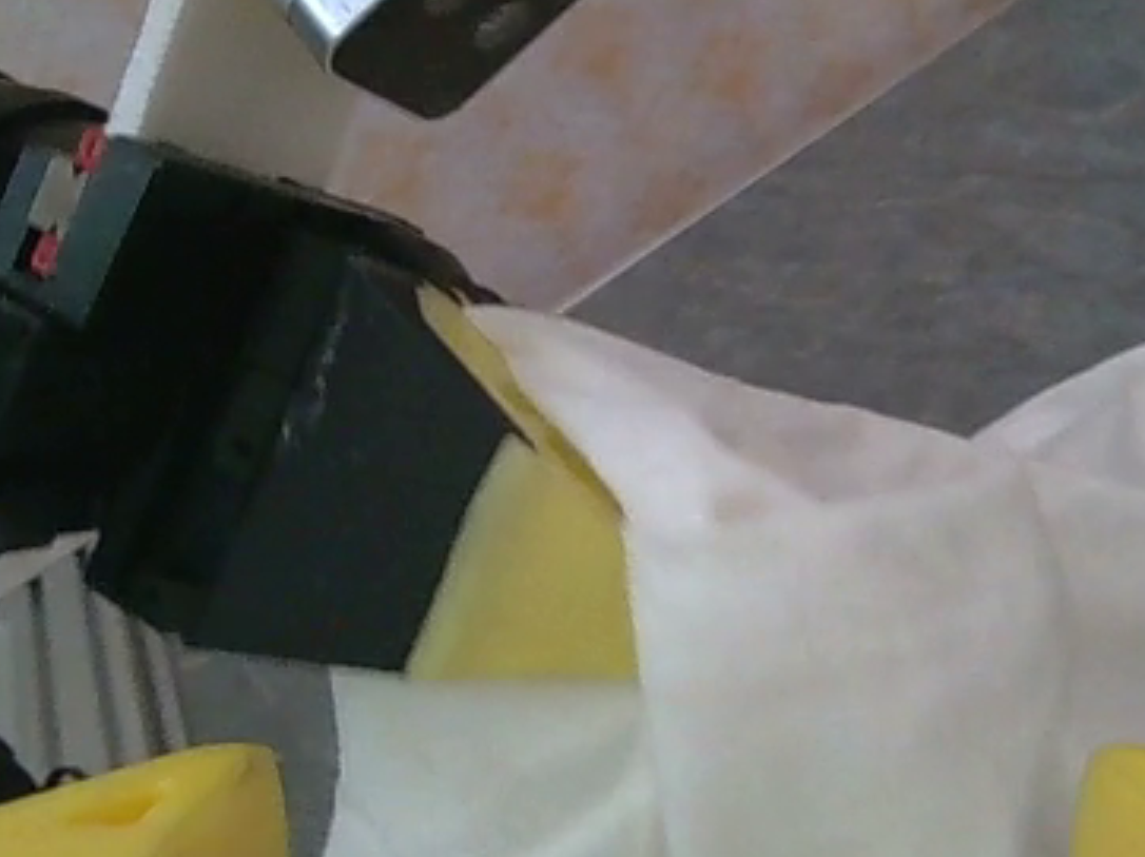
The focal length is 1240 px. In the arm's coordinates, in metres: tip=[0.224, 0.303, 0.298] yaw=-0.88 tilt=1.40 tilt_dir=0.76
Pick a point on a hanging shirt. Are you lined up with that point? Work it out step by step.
Hanging shirt: pixel (922, 668)
Spot straight below the gripper: below the picture
Offset right in the picture: about 0.013 m
Offset up in the picture: about 0.045 m
Picture right, in the arm's axes = (cos(yaw), sin(yaw)) = (cos(-0.88), sin(-0.88)) = (0.637, -0.771)
Picture up, in the arm's axes = (-sin(yaw), cos(yaw)) = (0.771, 0.637)
Move = offset right * picture right + offset up * picture up = 0.013 * (0.637, -0.771) + 0.045 * (0.771, 0.637) = (0.043, 0.019) m
Target = tip + move = (0.224, 0.303) + (0.043, 0.019) = (0.267, 0.322) m
Distance to move = sqrt(0.043^2 + 0.019^2) = 0.047 m
Lined up (within 0.02 m)? 0.047 >= 0.02, so no
